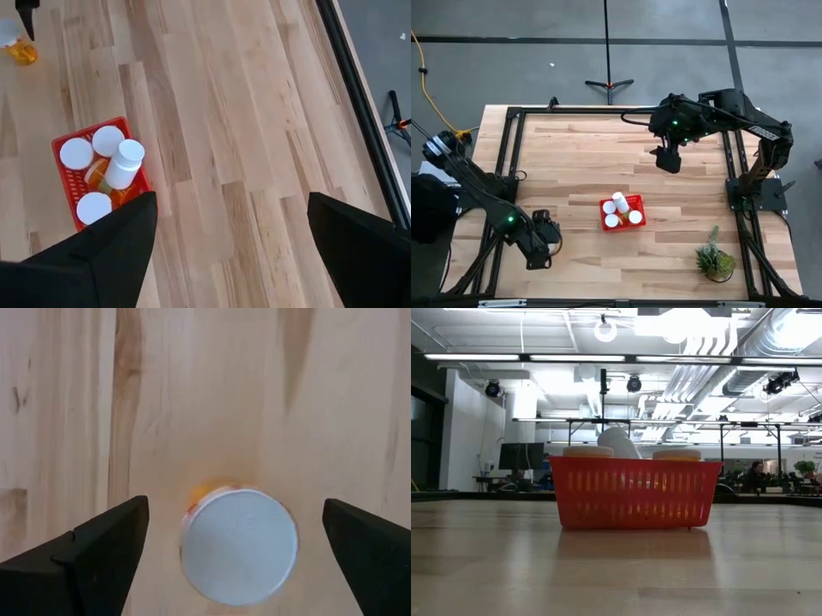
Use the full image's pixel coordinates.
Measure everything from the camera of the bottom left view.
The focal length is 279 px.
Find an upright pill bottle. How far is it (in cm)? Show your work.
Location: (238, 545)
Edge pixels: (181, 539), (296, 550)
Size in pixels = √((296 - 181)² + (550 - 539)²) = 116 px
Actual size ≈ 4.5 cm
Depth = focal length × actual size / size in pixels = 279 × 4.5 / 116 = 10.8 cm
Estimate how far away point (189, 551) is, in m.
0.105
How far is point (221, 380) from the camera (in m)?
0.169
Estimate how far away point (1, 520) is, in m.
0.156
